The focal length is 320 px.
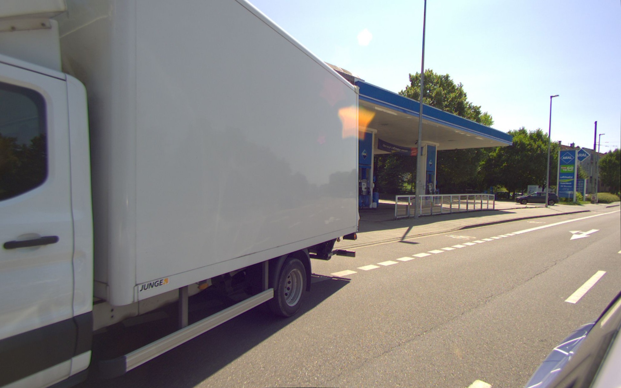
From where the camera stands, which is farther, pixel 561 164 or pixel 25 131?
pixel 561 164

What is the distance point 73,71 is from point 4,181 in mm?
779

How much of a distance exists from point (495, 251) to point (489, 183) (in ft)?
183

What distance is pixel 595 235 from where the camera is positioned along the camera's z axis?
37.5ft

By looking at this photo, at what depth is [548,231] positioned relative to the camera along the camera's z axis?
12621 mm

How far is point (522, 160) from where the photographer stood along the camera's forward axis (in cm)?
4813

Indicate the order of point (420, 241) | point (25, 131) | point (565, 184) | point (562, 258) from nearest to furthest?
point (25, 131) → point (562, 258) → point (420, 241) → point (565, 184)

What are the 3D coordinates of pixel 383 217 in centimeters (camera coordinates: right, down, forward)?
(368, 125, 1533)

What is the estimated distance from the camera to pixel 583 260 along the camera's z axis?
23.7 feet

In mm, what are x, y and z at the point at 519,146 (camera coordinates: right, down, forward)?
(32482, -6415, 48849)

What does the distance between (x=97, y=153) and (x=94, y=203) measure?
0.34 metres

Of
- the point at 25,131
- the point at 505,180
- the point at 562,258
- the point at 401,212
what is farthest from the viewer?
the point at 505,180

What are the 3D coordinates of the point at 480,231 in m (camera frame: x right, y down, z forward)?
(6.43, 1.48, 11.88)

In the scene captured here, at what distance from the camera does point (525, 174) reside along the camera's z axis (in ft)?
172

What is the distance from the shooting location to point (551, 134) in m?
50.1

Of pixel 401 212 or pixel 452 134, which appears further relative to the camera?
pixel 452 134

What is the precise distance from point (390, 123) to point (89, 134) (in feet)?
55.3

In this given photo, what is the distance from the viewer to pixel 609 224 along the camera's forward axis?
50.7 feet

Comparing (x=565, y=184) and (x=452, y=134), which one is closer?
(x=452, y=134)

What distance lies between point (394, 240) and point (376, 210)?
28.6ft

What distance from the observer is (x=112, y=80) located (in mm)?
2094

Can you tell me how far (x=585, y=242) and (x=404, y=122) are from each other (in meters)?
9.51

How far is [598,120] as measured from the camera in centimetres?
4359
